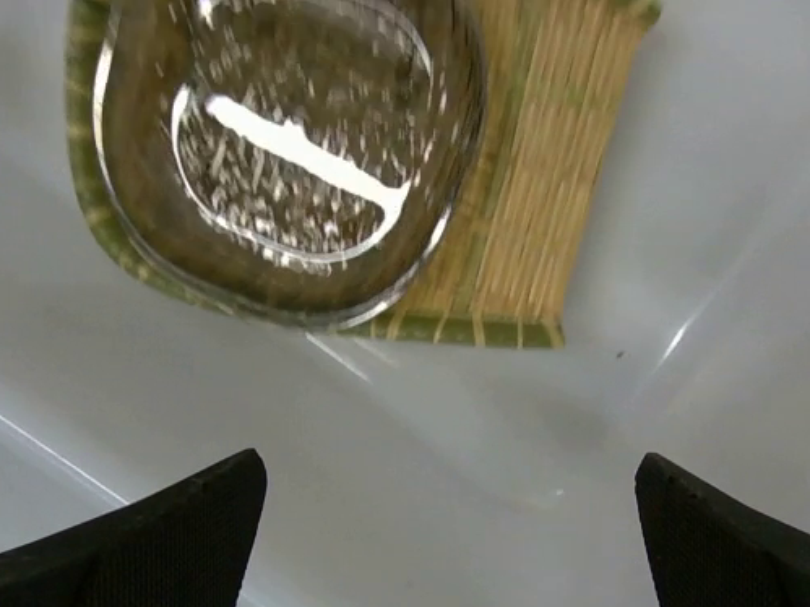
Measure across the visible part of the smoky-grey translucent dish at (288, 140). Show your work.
True size ≈ 14.7 cm
Edge pixels: (99, 163), (471, 163)
Size in the image = 471 - 99 = 372 px
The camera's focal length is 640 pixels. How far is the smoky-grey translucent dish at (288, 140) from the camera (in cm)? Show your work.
Depth = focal length * true size / size in the image = 640 * 14.7 / 372 = 25.3 cm
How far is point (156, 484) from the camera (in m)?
0.19
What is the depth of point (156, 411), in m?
0.21
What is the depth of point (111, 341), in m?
0.23
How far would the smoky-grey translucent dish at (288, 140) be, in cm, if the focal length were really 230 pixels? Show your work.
Depth = focal length * true size / size in the image = 230 * 14.7 / 372 = 9.1 cm
